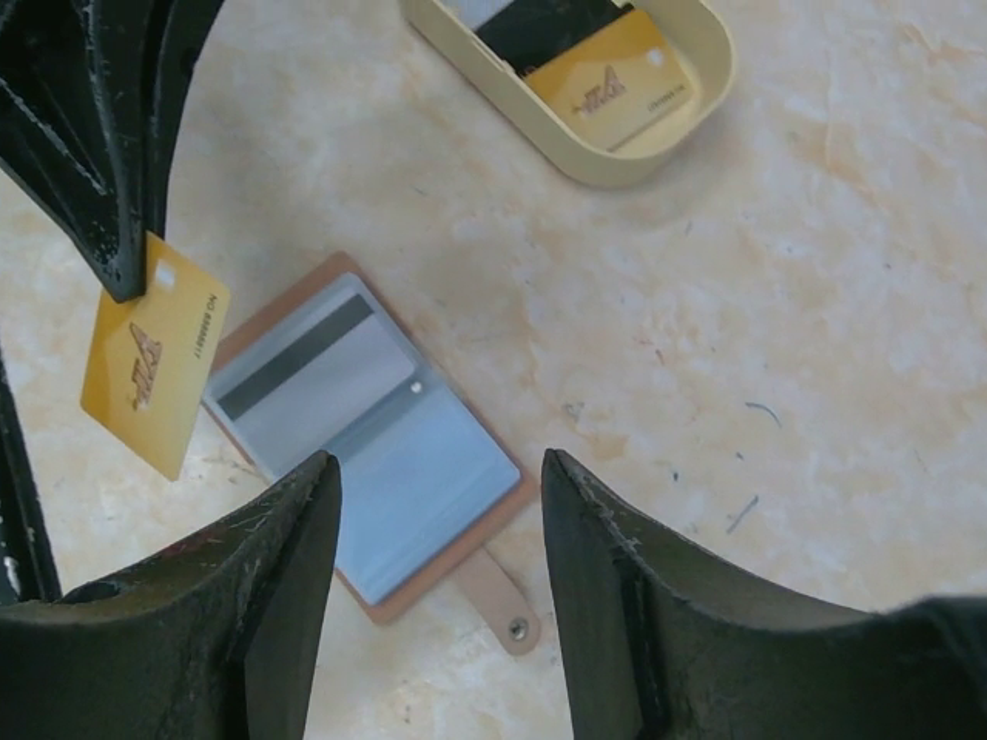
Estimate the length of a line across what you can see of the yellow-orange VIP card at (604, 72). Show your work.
Actual size: about 5.7 cm
Edge pixels: (583, 40), (641, 130)
Size in the image = sqrt((641 - 583)^2 + (130 - 40)^2) = 107 px
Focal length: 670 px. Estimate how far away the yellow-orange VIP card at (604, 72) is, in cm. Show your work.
Depth = focal length * actual size / size in the image = 670 * 5.7 / 107 = 35.7 cm
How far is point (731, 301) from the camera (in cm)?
35.4
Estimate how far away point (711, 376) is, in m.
0.347
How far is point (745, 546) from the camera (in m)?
0.335
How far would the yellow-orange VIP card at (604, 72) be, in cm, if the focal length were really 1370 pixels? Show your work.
Depth = focal length * actual size / size in the image = 1370 * 5.7 / 107 = 73.0 cm
